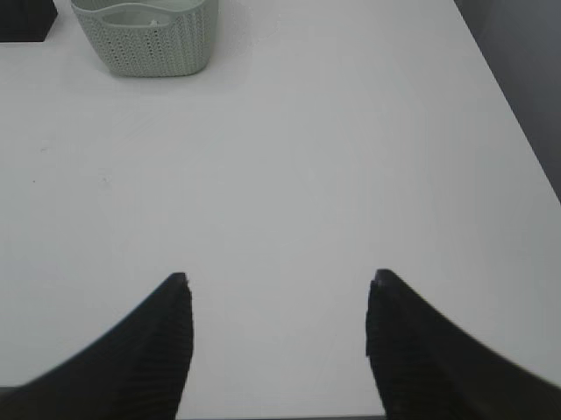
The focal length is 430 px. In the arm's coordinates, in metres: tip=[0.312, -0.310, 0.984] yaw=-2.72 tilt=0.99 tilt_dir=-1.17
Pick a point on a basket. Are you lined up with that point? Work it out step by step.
Basket: pixel (151, 38)
Spot straight below the gripper: (264, 396)
Offset right in the picture ≈ -0.125 m
Offset up in the picture ≈ 0.351 m
Picture right, in the arm's axes = (cos(yaw), sin(yaw)) = (cos(-2.72), sin(-2.72)) = (-0.912, -0.409)
Picture up, in the arm's axes = (-sin(yaw), cos(yaw)) = (0.409, -0.912)
Move = offset right × picture right + offset up × picture up = -0.125 × (-0.912, -0.409) + 0.351 × (0.409, -0.912) = (0.258, -0.269) m
Target = tip + move = (0.312, -0.310) + (0.258, -0.269) = (0.570, -0.579) m
Distance to move = √(0.258² + (-0.269)²) = 0.373 m
Lined up (within 0.02 m)? 0.373 ≥ 0.02, so no
